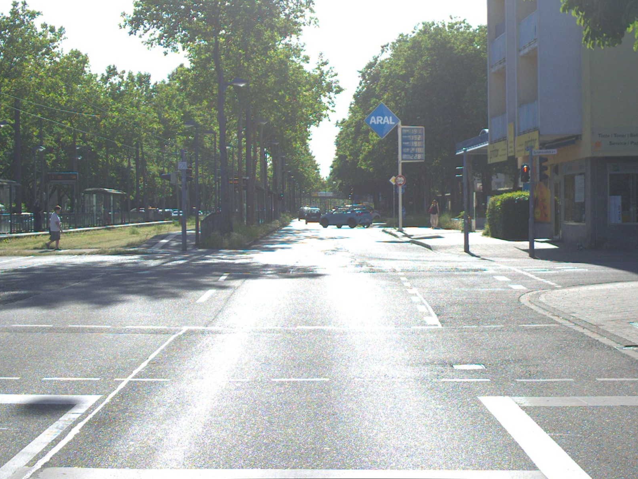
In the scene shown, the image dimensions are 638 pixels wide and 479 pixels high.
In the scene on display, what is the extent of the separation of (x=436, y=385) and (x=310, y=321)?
656cm

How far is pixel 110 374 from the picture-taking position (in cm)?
1239

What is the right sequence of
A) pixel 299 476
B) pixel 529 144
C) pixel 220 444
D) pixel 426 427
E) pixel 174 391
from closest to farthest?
pixel 299 476 → pixel 220 444 → pixel 426 427 → pixel 174 391 → pixel 529 144

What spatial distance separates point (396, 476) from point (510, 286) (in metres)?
18.4

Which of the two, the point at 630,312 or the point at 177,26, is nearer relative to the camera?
the point at 630,312

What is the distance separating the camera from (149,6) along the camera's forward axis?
2118 inches

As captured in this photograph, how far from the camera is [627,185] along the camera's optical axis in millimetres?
52907

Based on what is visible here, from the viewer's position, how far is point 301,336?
16.0 meters

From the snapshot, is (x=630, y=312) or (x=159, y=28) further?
(x=159, y=28)

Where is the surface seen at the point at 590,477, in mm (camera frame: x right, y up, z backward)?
(1569, -1362, -7866)

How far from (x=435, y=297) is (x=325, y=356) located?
868 cm

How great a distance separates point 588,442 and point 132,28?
4594 cm

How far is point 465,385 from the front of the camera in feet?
38.6

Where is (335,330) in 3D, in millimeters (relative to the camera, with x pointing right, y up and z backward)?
(203, -1118, -16959)

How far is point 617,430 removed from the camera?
30.9ft

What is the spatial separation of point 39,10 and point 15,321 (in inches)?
2018

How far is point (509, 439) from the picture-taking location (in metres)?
9.10

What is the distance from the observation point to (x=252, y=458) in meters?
8.30

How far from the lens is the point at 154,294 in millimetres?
23047

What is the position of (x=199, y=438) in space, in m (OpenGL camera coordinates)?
(-0.79, -1.30, -9.01)

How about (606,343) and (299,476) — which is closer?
(299,476)

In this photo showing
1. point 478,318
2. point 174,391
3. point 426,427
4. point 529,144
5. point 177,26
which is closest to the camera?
point 426,427

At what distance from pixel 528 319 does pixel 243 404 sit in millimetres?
8208
